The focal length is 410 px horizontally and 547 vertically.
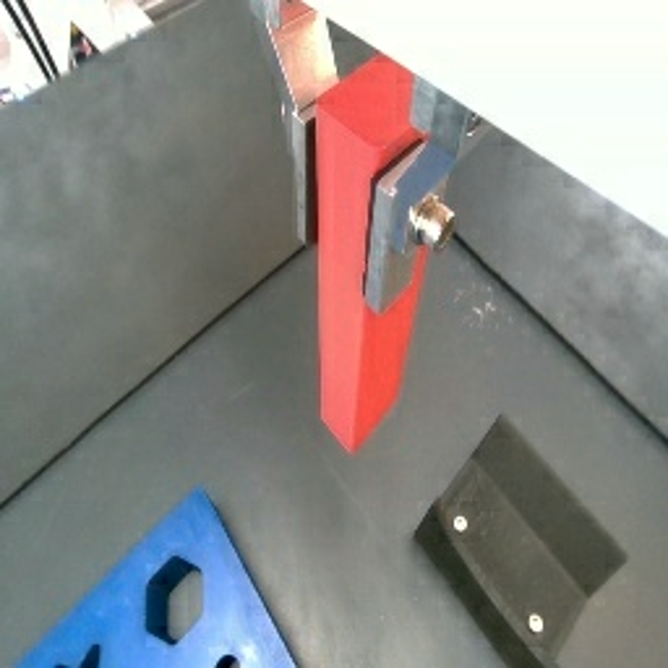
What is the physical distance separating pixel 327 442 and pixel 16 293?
0.285m

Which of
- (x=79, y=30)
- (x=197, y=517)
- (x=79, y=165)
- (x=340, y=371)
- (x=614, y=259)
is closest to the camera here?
(x=340, y=371)

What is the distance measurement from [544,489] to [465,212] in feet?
0.806

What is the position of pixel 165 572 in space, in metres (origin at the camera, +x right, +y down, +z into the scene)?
(-0.120, 0.132, 0.303)

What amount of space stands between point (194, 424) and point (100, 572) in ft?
0.387

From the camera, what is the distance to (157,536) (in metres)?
0.302

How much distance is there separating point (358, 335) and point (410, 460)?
23.4 centimetres

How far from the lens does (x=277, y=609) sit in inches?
12.88

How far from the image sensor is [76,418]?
376 mm

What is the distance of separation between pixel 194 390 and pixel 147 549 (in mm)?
132

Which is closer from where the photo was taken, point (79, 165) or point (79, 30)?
point (79, 165)

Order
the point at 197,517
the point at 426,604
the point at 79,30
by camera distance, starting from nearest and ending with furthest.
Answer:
the point at 197,517
the point at 426,604
the point at 79,30

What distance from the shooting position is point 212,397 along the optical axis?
0.402m

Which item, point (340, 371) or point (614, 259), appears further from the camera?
point (614, 259)

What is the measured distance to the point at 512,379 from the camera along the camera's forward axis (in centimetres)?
41.1

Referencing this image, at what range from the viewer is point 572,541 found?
1.077 ft

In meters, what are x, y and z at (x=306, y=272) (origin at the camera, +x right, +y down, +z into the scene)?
(-0.022, -0.055, 0.466)

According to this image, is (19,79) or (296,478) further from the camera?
(19,79)

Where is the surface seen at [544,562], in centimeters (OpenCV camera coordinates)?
(18.0, 14.0, 33.5)

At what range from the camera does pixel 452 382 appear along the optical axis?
0.410 meters

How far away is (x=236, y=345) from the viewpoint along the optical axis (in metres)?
0.426

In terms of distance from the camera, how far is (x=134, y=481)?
0.368 metres

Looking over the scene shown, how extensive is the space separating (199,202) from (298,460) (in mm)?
215
